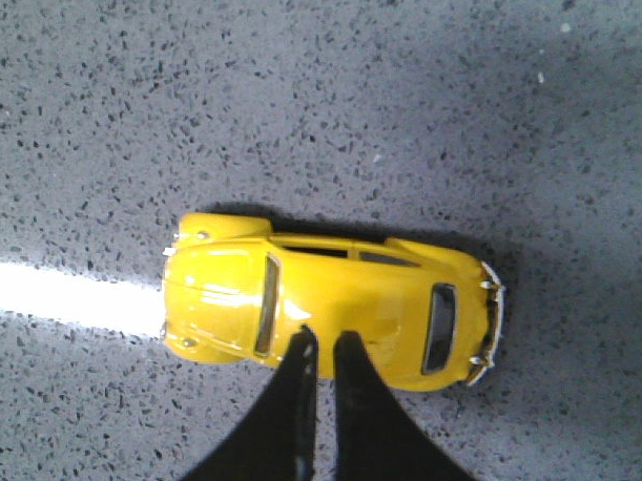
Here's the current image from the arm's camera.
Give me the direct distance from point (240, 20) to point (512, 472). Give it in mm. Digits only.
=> 180
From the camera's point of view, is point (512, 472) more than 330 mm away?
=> no
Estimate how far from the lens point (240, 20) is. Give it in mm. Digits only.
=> 175
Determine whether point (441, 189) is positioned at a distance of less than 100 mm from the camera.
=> no
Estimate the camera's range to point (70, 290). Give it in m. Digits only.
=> 0.18
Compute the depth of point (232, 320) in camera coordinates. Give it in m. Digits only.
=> 0.15
